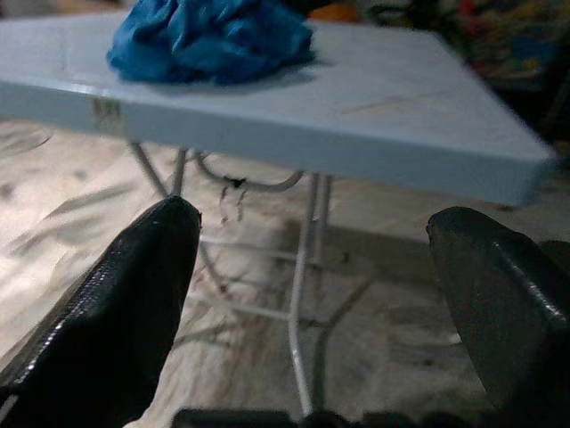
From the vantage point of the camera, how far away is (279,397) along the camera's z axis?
83.7cm

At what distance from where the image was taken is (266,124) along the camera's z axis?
0.987 feet

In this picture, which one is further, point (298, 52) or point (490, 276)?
point (298, 52)

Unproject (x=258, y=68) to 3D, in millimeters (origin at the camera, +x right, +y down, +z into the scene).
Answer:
(-26, -150, 379)

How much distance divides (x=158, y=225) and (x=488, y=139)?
297 millimetres

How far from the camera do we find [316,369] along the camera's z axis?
893 millimetres

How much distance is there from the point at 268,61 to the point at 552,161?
0.279 metres

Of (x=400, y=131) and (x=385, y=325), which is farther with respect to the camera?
(x=385, y=325)

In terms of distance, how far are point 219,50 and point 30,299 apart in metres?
1.067

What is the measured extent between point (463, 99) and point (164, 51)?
0.313m

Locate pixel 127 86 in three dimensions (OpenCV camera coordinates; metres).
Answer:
(-0.153, -0.121, 0.352)

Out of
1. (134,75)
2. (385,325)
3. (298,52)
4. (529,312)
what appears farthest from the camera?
(385,325)

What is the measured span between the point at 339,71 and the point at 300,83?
3.61 inches

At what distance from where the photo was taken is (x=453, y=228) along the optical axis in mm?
88

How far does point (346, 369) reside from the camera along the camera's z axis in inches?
35.21

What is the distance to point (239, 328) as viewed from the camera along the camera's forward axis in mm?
990

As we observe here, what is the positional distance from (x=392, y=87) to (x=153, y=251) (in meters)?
0.398

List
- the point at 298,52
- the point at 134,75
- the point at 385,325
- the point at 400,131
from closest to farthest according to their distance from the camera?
the point at 400,131, the point at 134,75, the point at 298,52, the point at 385,325

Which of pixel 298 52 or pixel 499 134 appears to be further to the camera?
pixel 298 52

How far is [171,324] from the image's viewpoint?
7.9cm

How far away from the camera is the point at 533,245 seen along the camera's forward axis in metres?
0.070

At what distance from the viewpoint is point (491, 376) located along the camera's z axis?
0.240ft

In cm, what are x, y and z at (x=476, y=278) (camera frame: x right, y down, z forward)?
(4.2, 1.5, 7.8)
